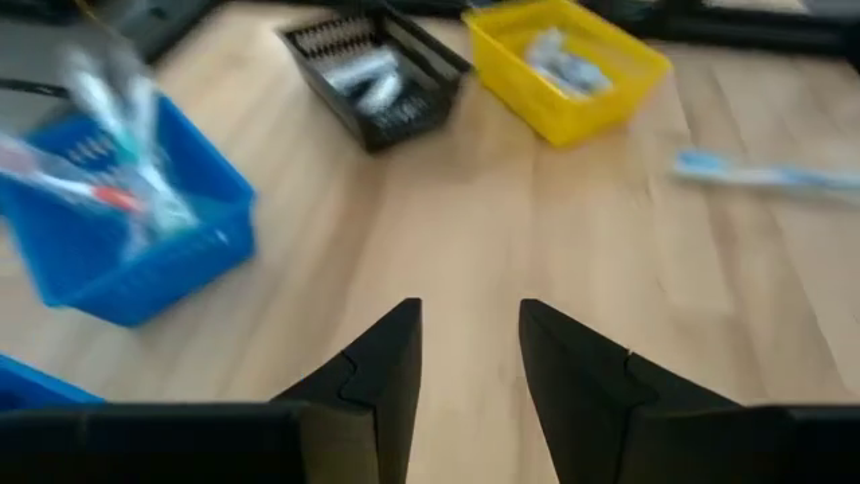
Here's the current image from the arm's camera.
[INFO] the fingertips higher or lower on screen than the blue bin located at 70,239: lower
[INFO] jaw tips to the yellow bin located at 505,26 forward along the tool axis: 37.0 cm
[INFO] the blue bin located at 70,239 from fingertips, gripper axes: left: 24.2 cm; down: 3.5 cm; forward: 16.2 cm
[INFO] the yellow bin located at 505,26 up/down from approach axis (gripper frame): up: 11.2 cm
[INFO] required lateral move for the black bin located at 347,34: left
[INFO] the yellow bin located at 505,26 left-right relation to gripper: right
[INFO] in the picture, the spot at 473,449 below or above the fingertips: below
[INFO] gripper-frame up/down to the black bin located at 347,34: up: 10.6 cm
